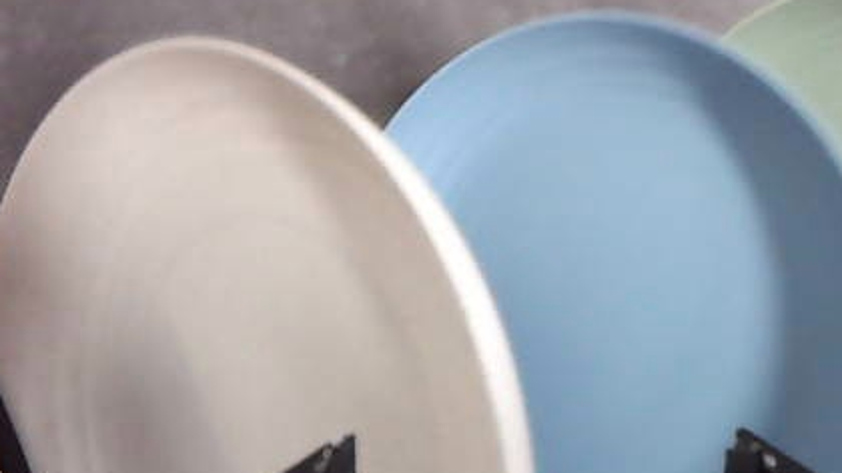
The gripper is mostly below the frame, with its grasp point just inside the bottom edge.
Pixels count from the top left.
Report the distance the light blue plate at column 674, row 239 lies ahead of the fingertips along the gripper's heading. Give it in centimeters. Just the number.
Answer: 17.0
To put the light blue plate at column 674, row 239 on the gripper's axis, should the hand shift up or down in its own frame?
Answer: down
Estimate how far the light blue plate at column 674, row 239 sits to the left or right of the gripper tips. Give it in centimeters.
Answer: 4.3 to the right
